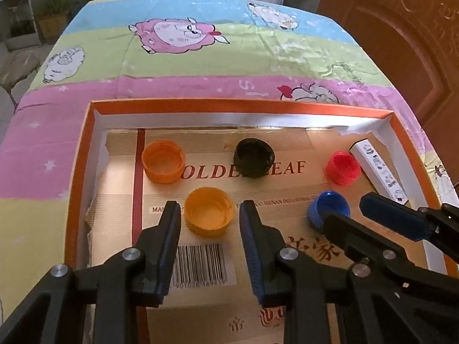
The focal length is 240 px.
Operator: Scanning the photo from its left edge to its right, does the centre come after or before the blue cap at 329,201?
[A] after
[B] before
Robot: B
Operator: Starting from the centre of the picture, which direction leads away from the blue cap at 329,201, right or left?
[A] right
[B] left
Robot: B
